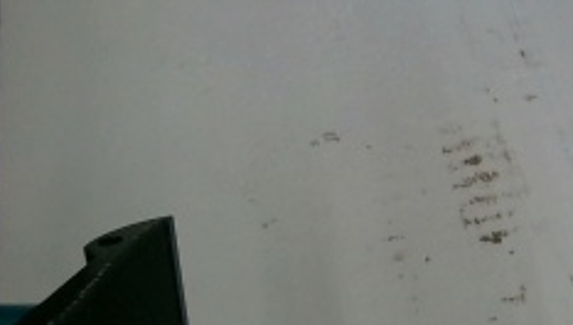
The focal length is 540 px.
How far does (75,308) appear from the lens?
0.073m

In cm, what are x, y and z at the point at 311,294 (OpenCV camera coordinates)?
(1.2, 6.4, 25.8)

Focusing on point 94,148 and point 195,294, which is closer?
point 195,294

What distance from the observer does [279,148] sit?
289mm

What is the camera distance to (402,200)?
0.913 feet

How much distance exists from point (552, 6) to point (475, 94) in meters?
0.094

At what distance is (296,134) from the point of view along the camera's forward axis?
293 mm

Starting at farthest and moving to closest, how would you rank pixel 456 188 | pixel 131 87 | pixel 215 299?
pixel 131 87
pixel 456 188
pixel 215 299

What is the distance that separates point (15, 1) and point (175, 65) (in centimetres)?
9.2

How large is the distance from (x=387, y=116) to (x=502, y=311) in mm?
123

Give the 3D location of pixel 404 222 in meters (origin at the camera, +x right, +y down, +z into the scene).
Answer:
(0.062, 0.031, 0.273)

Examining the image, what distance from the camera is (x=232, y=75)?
12.09 inches

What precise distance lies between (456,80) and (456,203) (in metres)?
0.079

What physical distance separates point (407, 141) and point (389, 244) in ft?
0.200

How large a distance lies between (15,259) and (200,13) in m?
0.161

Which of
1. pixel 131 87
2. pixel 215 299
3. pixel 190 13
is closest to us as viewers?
pixel 215 299

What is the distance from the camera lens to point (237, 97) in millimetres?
302

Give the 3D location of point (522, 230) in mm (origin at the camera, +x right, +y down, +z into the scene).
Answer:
(128, 36, 272)

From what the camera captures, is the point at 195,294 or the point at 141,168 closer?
the point at 195,294

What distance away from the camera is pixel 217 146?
0.289 m

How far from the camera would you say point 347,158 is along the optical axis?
0.944 feet

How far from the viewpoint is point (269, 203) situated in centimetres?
27.7
